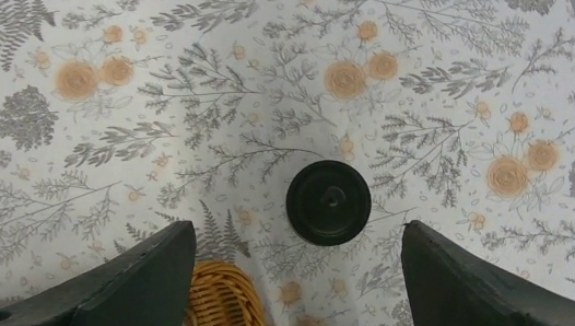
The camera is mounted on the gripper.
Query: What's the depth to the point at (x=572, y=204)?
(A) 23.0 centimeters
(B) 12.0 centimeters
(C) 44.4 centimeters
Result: (C)
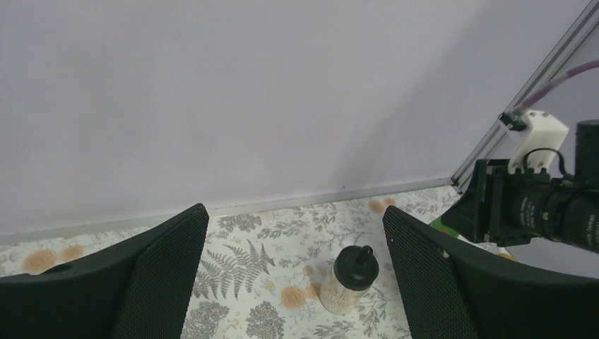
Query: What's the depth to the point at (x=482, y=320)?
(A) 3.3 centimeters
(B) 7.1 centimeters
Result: (B)
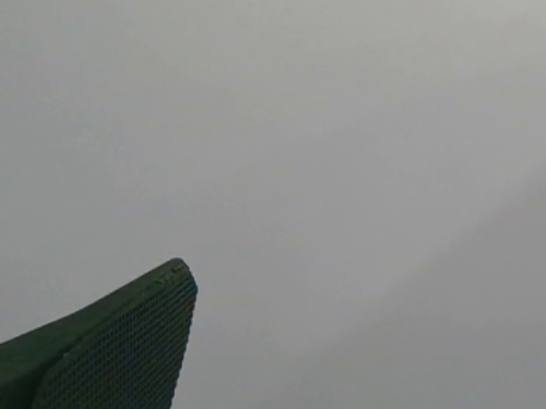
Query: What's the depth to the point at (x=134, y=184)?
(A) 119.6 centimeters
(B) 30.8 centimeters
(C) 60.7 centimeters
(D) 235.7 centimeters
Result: (C)
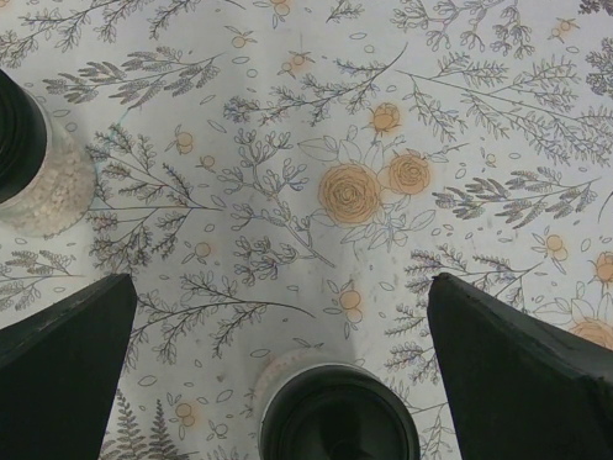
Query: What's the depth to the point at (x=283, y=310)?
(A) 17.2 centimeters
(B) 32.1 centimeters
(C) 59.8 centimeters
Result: (B)
